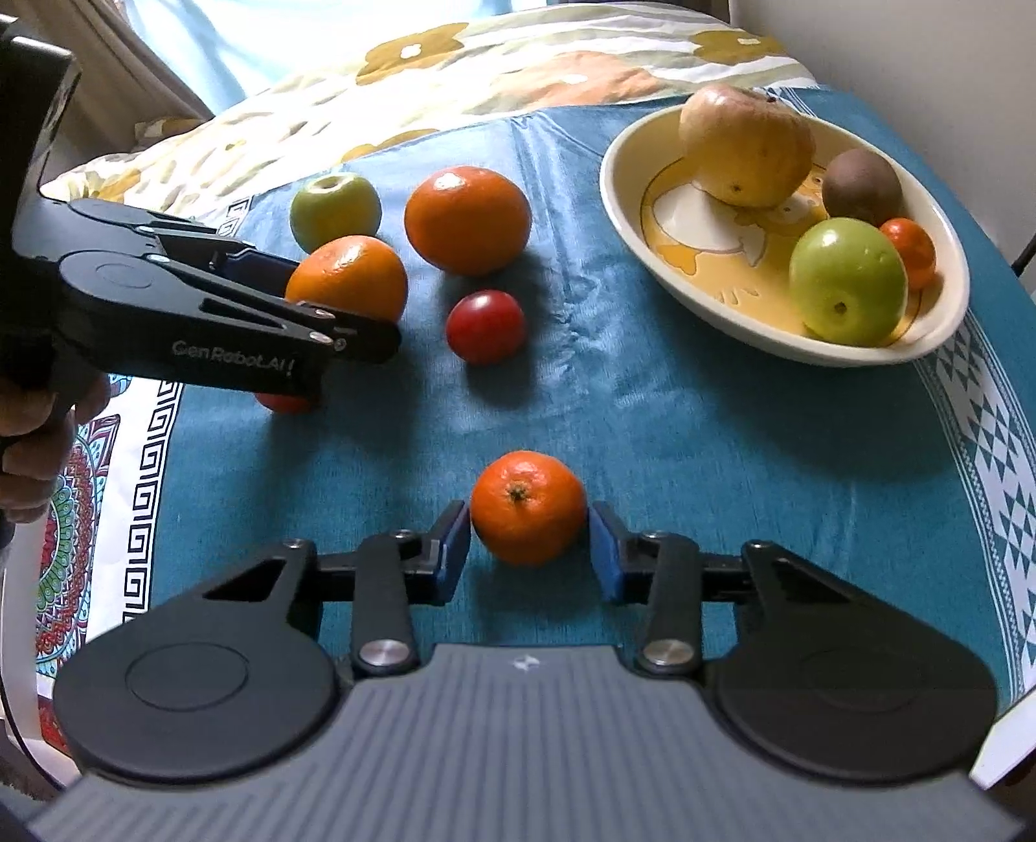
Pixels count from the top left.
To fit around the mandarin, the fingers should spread 0.033 metres.
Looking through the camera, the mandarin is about 0.130 metres away.
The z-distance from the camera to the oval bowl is 0.197 metres.
